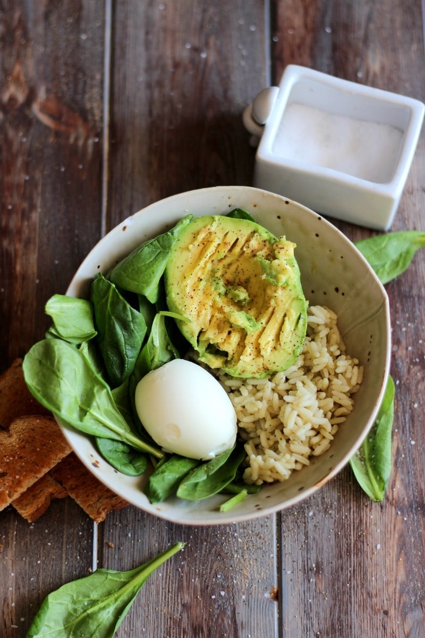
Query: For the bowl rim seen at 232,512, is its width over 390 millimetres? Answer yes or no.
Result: no
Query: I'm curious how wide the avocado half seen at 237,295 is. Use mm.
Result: ~65 millimetres
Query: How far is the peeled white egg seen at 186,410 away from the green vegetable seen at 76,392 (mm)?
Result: ~53 millimetres
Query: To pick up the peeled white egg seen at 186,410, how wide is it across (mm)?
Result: ~41 millimetres
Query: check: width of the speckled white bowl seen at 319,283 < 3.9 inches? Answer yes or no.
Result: no
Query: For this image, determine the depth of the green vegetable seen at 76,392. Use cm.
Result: ~49.3 centimetres
